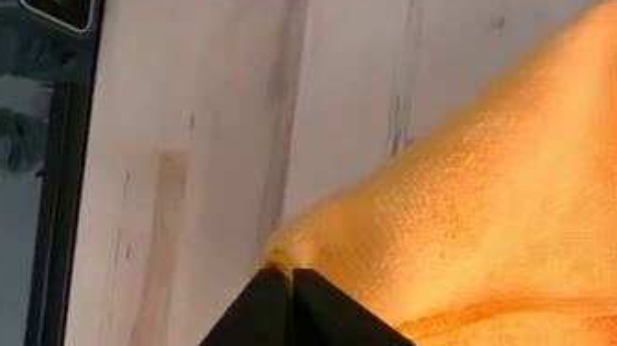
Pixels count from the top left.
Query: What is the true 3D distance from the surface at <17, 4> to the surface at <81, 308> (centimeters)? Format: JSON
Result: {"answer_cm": 12.9}
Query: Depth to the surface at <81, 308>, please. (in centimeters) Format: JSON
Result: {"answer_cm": 25.0}
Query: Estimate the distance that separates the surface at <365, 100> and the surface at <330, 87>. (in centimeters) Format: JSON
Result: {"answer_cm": 1.4}
